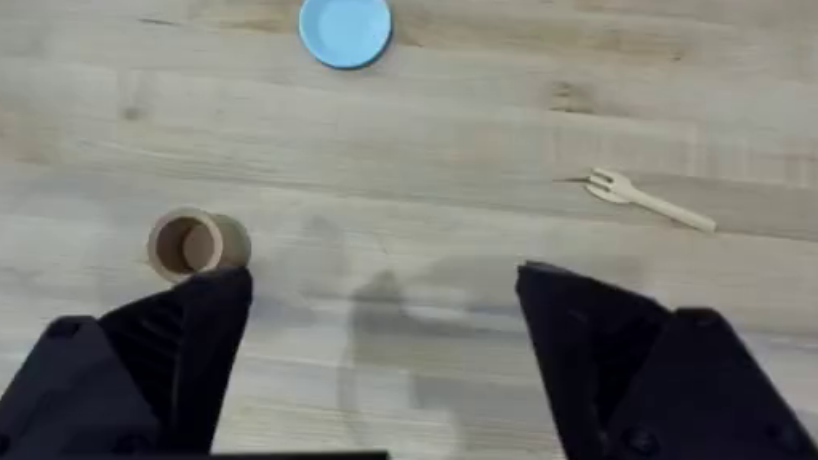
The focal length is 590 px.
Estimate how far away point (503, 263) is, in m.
0.499
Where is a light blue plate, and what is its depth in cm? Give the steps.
Pixel: (346, 13)
Edges: (300, 23), (391, 23)
Apparent size = 391 - 300 = 91 px
Physical size ~ 7.8 cm
Distance from the camera = focal length * physical size / apparent size = 590 * 7.8 / 91 = 50.6 cm
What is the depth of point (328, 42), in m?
0.508
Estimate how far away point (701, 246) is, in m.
0.500
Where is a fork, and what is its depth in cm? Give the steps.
Pixel: (609, 185)
Edges: (588, 179), (714, 221)
Apparent size = sqrt((714 - 588)**2 + (221 - 179)**2) = 133 px
Physical size ~ 11.3 cm
Distance from the camera = focal length * physical size / apparent size = 590 * 11.3 / 133 = 50.1 cm
